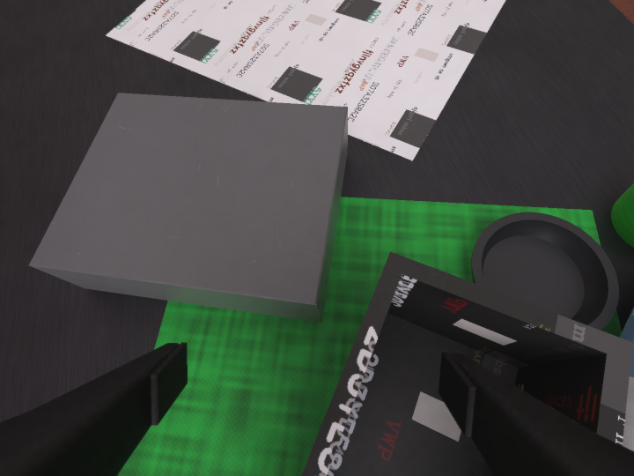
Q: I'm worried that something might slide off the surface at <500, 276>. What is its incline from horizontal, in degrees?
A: 0 deg.
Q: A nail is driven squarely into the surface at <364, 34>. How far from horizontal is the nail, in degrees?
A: 90 deg.
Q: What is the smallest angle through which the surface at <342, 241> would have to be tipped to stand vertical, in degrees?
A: 90 deg.
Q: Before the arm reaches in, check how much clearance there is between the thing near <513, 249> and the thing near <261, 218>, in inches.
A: 3 inches.
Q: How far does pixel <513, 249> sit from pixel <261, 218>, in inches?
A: 6 inches.
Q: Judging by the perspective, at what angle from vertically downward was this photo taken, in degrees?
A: 25 deg.
